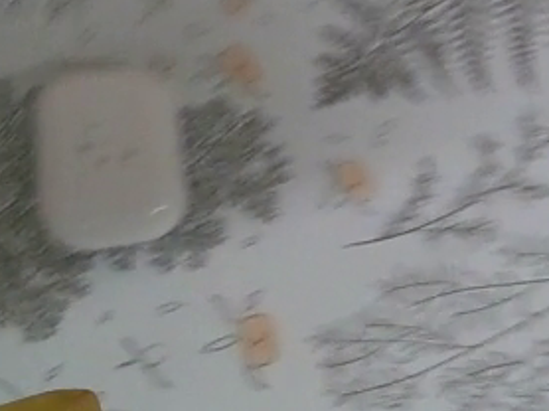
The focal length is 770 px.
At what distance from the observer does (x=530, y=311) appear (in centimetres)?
25.6

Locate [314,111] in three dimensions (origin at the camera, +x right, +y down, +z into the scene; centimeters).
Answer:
(1.5, -3.4, 27.7)

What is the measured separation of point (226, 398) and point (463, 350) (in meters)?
0.08

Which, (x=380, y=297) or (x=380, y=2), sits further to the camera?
(x=380, y=2)

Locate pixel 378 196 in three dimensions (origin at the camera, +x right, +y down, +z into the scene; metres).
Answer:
(0.036, -0.003, 0.268)

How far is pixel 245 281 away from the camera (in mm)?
259

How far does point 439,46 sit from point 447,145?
4.1 cm

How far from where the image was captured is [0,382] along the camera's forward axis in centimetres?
25.0

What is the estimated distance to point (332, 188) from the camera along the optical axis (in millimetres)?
268

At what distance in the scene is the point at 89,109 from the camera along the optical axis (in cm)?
25.3

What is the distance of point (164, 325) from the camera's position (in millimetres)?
255

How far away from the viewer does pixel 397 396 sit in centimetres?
24.8

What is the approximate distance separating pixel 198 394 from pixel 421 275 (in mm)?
81

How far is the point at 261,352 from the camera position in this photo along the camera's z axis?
25.3 centimetres

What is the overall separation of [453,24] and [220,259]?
4.95 inches

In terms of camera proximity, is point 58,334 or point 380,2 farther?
point 380,2

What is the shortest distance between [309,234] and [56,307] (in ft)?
0.27

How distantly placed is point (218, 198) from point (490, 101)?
0.11m

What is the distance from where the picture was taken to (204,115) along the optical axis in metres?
0.28

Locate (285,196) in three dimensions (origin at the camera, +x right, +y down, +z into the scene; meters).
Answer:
(0.004, -0.003, 0.268)
